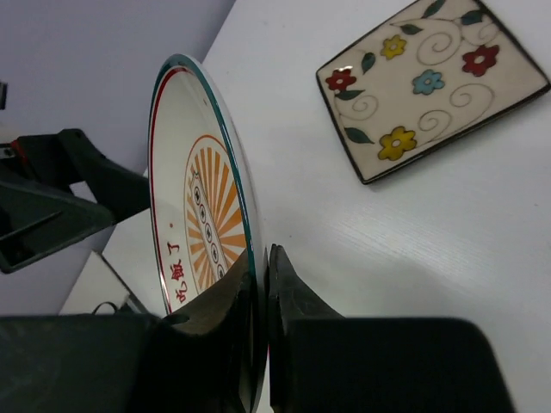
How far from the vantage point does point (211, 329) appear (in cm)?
6.1

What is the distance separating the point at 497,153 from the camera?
1.152 feet

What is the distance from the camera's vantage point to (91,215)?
0.239m

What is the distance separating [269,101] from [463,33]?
0.955 feet

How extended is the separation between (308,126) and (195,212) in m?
0.317

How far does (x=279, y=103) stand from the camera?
55.2 cm

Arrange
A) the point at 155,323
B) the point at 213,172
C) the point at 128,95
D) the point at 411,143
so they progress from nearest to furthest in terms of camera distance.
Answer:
the point at 155,323 < the point at 213,172 < the point at 411,143 < the point at 128,95

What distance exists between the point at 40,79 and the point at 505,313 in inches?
28.62

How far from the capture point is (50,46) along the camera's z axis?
1.822 feet

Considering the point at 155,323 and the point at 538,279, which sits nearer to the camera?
the point at 155,323

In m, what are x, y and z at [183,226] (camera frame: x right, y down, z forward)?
(-0.069, 0.013, 0.253)

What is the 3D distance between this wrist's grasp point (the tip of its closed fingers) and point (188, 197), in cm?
10.9

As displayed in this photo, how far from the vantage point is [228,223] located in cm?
18.3

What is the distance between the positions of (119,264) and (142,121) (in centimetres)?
29.6

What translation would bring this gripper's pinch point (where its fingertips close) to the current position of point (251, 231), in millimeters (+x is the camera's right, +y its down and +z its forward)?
(-4, -12, -32)

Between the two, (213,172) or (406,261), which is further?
(406,261)

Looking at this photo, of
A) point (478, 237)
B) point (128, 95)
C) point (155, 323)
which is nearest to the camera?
point (155, 323)

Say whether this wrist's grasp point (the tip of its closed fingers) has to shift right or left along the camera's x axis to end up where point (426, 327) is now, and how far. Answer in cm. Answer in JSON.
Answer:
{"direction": "right", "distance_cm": 2.0}

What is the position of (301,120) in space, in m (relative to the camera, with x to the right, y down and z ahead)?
(0.037, -0.133, 0.514)

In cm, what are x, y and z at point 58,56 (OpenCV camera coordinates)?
(-37.0, -25.8, 56.7)

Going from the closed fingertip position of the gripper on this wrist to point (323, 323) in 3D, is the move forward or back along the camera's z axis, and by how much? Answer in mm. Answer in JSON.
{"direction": "back", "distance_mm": 114}

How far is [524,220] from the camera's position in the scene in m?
0.321

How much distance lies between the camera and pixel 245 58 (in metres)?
0.637

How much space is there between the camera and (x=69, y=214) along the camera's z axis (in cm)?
23.9

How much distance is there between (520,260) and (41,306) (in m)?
0.838

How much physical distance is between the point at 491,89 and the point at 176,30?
1.921 ft
